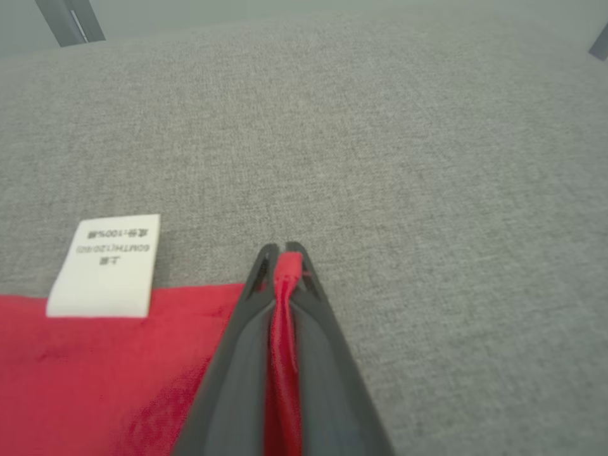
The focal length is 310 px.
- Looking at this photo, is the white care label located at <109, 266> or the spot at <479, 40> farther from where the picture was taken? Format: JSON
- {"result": "spot at <479, 40>"}
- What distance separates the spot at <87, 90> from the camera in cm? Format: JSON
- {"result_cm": 15.8}
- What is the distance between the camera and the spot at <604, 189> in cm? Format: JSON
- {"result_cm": 13.5}
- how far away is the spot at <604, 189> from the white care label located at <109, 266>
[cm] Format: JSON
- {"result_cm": 18.7}
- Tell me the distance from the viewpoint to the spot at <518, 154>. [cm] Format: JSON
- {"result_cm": 14.2}
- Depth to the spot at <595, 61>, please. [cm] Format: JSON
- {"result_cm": 21.5}
